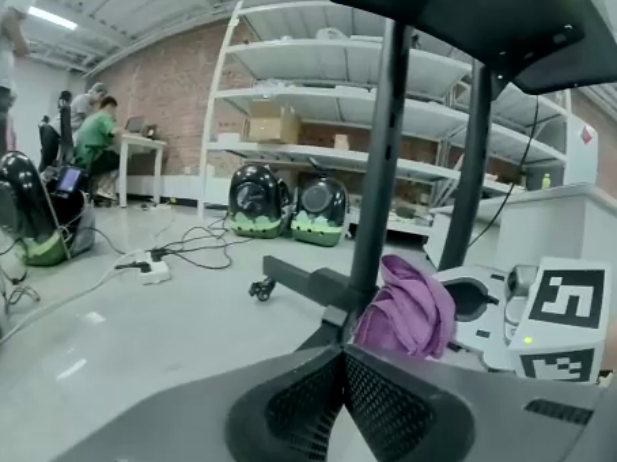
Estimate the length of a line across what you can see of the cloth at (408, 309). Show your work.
True size ≈ 8.1 cm
Edge pixels: (373, 297), (454, 326)
Size in pixels = √((454 − 373)² + (326 − 297)²) = 86 px
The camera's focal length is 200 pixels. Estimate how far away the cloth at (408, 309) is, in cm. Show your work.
Distance from the camera = focal length × true size / size in pixels = 200 × 8.1 / 86 = 18.8 cm
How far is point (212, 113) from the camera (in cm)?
131.1
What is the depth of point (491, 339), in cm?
14.5
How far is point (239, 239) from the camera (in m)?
1.075
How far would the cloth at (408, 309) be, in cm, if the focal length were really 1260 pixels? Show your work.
Distance from the camera = focal length × true size / size in pixels = 1260 × 8.1 / 86 = 118.7 cm
